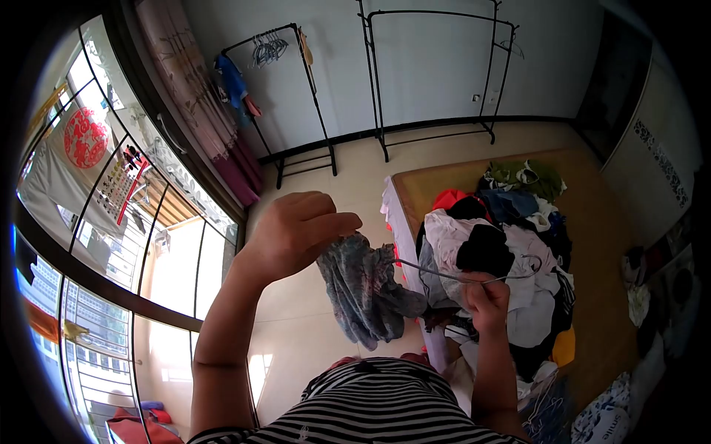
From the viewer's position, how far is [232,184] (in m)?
1.460

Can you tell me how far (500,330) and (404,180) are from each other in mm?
943

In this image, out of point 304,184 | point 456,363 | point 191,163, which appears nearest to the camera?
point 456,363

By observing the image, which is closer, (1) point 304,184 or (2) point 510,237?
(2) point 510,237

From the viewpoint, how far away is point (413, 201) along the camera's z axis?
106.1 cm

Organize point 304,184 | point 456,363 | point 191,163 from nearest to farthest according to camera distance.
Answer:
point 456,363 < point 191,163 < point 304,184

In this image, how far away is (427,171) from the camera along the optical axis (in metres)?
1.133

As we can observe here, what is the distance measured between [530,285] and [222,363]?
875 mm

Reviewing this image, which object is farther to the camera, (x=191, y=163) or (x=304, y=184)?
(x=304, y=184)

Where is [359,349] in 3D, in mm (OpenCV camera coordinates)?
(-16, 745, 1205)

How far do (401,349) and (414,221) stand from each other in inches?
31.91

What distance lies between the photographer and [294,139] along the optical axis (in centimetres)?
193.2

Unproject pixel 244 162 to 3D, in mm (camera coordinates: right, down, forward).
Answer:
(-931, -490, 1594)

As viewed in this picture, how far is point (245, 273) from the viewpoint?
8.69 inches

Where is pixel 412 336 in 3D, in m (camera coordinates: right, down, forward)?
(0.316, 0.705, 1.282)

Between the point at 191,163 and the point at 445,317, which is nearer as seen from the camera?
the point at 445,317

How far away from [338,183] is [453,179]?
990 millimetres

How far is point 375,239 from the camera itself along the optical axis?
136.0cm

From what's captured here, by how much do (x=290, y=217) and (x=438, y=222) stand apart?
0.782 m

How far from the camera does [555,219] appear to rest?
31.56 inches

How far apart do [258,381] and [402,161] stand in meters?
2.059

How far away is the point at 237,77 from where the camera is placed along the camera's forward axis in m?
1.125

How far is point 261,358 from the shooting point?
1.211 meters
